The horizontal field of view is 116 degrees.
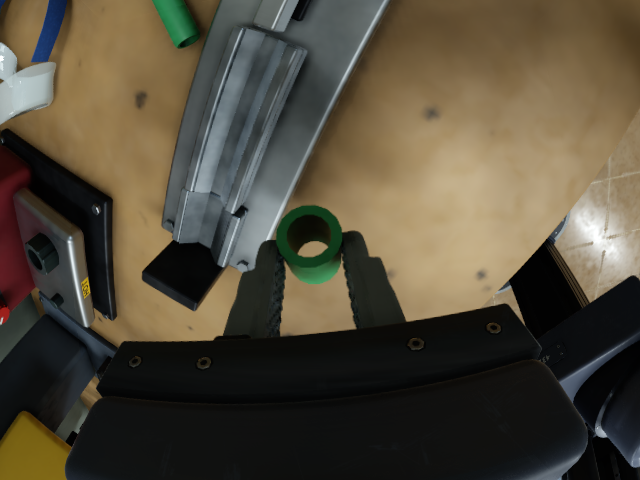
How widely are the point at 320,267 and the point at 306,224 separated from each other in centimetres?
2.7

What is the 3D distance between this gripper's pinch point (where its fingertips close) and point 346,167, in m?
0.079

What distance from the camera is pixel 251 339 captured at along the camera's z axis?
76mm

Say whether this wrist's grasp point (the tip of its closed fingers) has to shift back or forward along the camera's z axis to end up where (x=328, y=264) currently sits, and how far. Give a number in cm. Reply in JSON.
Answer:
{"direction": "back", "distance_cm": 1.8}

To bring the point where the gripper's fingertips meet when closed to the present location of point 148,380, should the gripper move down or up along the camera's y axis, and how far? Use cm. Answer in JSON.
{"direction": "down", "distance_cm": 2.8}

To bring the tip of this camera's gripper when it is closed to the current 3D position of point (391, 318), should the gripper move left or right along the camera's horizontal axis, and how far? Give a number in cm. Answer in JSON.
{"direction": "right", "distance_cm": 2.6}

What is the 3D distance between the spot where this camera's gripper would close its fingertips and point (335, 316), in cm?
14.5

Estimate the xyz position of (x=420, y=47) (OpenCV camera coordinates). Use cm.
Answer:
(6.1, -11.7, 16.1)

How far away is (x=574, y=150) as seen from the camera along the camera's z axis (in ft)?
0.543

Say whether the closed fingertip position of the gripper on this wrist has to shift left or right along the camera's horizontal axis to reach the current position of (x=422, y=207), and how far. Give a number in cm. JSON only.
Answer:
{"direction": "right", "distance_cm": 7.7}

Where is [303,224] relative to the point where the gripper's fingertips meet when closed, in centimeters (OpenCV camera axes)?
(-0.4, -1.4, -0.5)

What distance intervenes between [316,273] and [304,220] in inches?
1.04

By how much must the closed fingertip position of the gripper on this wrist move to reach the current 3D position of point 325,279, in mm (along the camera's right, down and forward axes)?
(7, 15, 9)

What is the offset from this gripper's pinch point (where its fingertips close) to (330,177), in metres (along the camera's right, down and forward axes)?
(0.011, -0.050, 0.057)

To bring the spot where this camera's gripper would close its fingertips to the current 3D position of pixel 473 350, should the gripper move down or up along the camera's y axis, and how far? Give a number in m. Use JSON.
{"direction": "down", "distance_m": 0.019}

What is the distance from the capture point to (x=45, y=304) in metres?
0.448

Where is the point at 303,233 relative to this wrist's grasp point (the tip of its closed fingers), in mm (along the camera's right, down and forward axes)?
(-5, -10, 6)

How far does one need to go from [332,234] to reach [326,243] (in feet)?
0.120

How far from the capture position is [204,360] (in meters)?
0.069

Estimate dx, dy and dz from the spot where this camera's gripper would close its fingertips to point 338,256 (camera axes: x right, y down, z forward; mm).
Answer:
(13, 2, -11)
